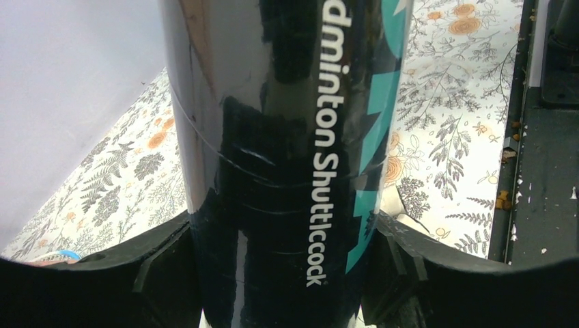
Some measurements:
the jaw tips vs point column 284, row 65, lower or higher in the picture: lower
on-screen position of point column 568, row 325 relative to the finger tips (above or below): below
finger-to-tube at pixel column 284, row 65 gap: 4 inches
